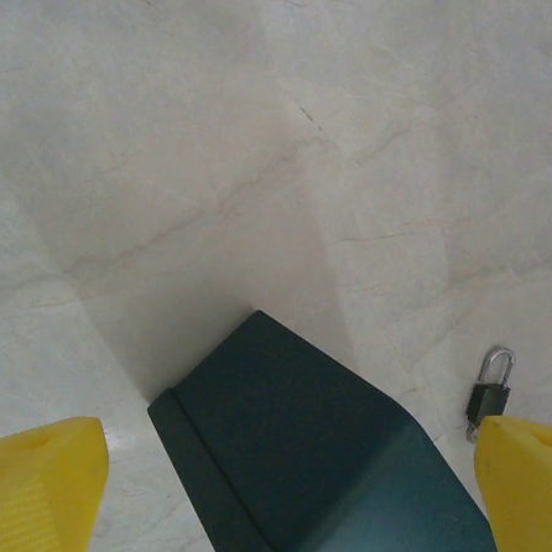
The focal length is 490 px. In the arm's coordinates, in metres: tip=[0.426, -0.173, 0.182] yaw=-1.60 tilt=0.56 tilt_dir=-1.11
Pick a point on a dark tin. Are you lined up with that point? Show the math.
Dark tin: pixel (307, 456)
Going straight down, the gripper lands at: (127, 275)
Error right in the image: about 0.037 m
Error up in the image: about -0.048 m
Image right, in the arm's axes = (cos(yaw), sin(yaw)) = (cos(-1.60), sin(-1.60)) = (-0.029, -1.000)
Image up, in the arm's axes = (-sin(yaw), cos(yaw)) = (1.000, -0.029)
Move = error right * image right + error up * image up = 0.037 * (-0.029, -1.000) + (-0.048) * (1.000, -0.029) = (-0.049, -0.036) m
Goal = tip + move = (0.426, -0.173) + (-0.049, -0.036) = (0.377, -0.209) m
Distance to move = sqrt((-0.049)^2 + (-0.036)^2) = 0.061 m
Lined up (within 0.02 m)? 0.061 >= 0.02, so no
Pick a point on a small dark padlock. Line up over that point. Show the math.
Small dark padlock: pixel (490, 396)
Going straight down, the gripper lands at: (127, 275)
Error right in the image: about 0.253 m
Error up in the image: about -0.122 m
Image right, in the arm's axes = (cos(yaw), sin(yaw)) = (cos(-1.60), sin(-1.60)) = (-0.029, -1.000)
Image up, in the arm's axes = (-sin(yaw), cos(yaw)) = (1.000, -0.029)
Move = error right * image right + error up * image up = 0.253 * (-0.029, -1.000) + (-0.122) * (1.000, -0.029) = (-0.129, -0.249) m
Goal = tip + move = (0.426, -0.173) + (-0.129, -0.249) = (0.297, -0.422) m
Distance to move = sqrt((-0.129)^2 + (-0.249)^2) = 0.280 m
Lined up to begin with (within 0.02 m)? 0.280 >= 0.02, so no
